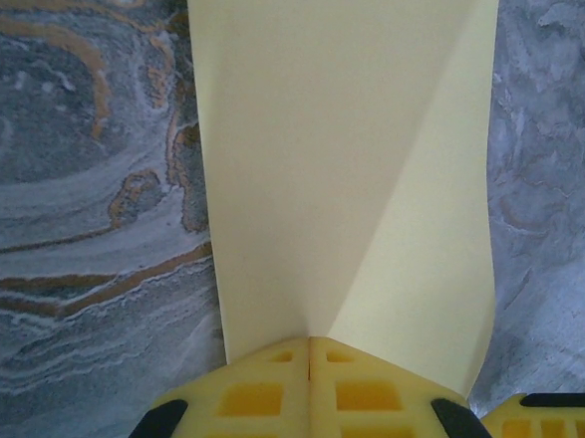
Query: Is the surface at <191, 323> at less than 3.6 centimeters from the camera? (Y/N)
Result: N
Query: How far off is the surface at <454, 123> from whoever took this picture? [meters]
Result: About 0.109 meters
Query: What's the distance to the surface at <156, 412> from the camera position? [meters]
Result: About 0.061 meters
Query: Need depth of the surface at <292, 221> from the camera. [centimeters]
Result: About 8.2 centimeters
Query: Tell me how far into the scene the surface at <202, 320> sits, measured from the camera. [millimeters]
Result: About 76 millimeters
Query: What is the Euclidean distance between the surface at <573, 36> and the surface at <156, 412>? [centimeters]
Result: About 18.1 centimeters
